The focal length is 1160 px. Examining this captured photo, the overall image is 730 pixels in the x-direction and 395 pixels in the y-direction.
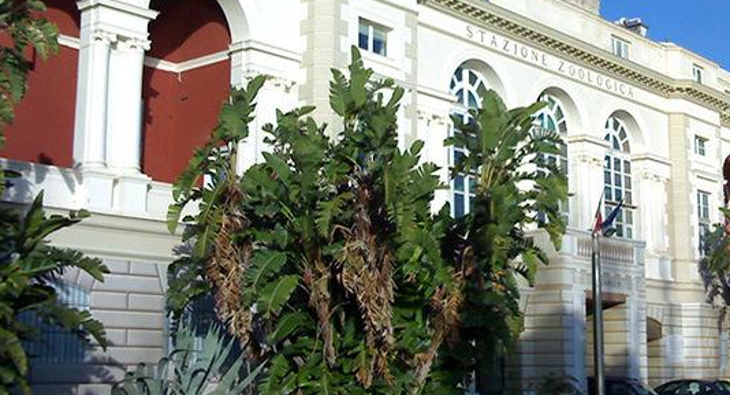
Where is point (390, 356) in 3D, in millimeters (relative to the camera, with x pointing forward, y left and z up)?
(23182, -505, -3150)

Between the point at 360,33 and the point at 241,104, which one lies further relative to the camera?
the point at 360,33

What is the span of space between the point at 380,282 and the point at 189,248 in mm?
5120

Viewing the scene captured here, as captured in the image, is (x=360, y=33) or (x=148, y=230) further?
(x=360, y=33)

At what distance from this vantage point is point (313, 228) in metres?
22.8

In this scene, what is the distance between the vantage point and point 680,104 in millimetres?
43586

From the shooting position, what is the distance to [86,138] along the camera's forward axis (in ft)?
81.2

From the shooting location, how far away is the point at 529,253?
25512mm

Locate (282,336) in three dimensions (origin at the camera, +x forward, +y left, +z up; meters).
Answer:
(22.93, 1.62, -2.73)

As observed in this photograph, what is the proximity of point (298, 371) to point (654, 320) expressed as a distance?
21.0 metres

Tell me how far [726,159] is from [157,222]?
30.9m

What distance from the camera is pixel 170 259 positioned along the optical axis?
25.4 meters

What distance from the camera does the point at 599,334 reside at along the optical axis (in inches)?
935

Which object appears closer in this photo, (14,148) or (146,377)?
(146,377)

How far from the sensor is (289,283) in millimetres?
22467

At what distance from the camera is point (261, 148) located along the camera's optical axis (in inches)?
1089

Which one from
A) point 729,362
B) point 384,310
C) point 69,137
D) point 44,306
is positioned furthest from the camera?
point 729,362

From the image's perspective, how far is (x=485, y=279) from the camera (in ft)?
81.9

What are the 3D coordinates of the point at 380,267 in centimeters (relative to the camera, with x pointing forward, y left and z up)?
(2276, -31, -136)

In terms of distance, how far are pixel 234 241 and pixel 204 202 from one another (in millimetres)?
974

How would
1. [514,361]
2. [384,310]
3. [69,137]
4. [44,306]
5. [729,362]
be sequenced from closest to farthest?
[44,306] < [384,310] < [69,137] < [514,361] < [729,362]

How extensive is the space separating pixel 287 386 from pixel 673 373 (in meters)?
22.3

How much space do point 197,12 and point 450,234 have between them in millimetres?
9260
